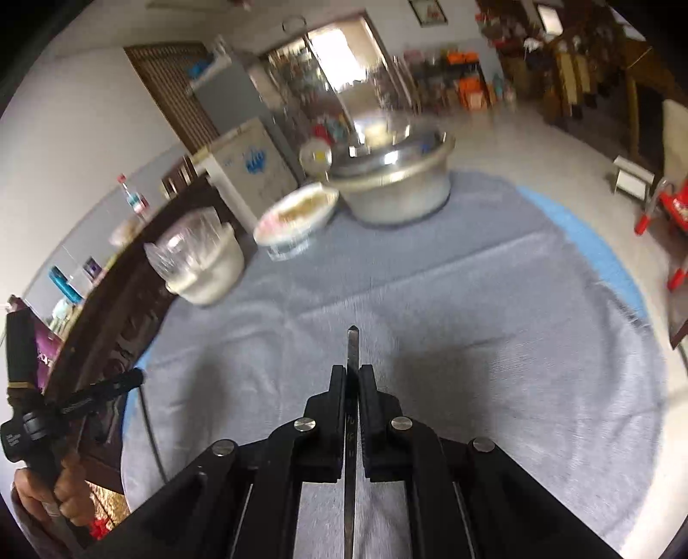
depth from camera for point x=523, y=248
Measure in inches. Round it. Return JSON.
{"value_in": 10}
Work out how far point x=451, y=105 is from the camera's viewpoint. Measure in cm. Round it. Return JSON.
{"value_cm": 292}
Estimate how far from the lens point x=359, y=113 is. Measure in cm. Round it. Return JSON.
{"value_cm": 382}
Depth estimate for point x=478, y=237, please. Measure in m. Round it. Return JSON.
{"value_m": 0.31}
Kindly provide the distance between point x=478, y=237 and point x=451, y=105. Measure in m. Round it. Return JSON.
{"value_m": 4.12}
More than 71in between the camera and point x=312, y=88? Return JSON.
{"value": true}
